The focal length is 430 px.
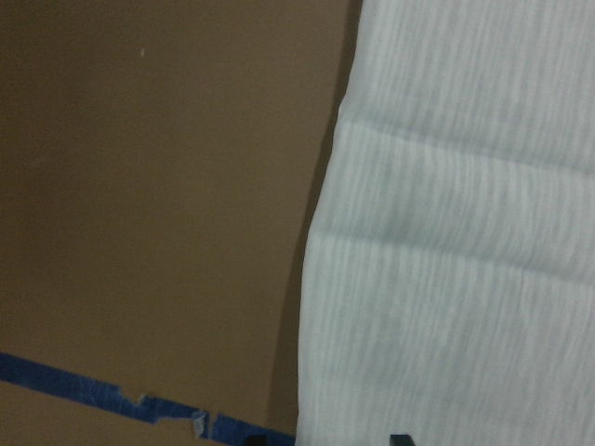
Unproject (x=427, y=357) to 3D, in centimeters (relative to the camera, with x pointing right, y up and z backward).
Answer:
(4.9, -5.0, -16.5)

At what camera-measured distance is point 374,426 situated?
164mm

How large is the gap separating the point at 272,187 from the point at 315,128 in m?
0.03

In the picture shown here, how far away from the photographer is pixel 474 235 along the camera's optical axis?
0.17 metres

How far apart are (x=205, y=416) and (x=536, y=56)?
0.19 m

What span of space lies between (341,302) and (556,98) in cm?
11.6

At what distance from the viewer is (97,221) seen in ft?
0.53

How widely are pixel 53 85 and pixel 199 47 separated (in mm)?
57

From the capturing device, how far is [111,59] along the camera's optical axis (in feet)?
0.54

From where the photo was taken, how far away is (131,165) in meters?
0.16

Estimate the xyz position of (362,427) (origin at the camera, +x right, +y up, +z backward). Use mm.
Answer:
(24, -77, -164)

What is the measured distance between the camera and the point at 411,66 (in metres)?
0.17

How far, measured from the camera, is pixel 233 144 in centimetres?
16.5

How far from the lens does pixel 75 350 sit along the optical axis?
0.16 m

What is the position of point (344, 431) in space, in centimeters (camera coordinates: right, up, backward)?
(1.7, -7.8, -16.3)

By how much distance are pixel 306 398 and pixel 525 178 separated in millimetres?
119

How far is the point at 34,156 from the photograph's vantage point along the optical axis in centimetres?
16.2

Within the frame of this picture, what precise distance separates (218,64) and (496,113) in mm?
109
